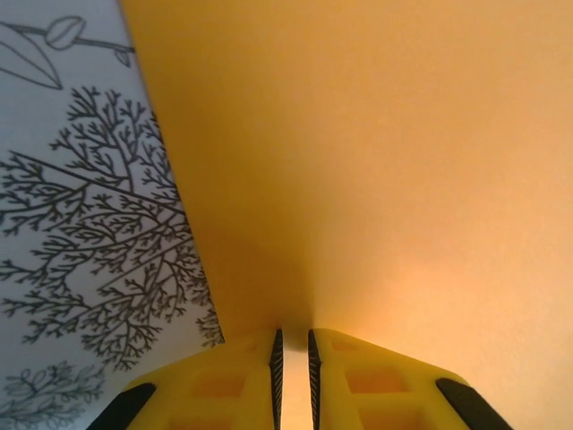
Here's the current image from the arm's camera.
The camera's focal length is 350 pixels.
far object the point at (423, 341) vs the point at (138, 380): the point at (423, 341)
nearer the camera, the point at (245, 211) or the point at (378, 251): the point at (245, 211)
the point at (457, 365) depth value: 4.9 inches
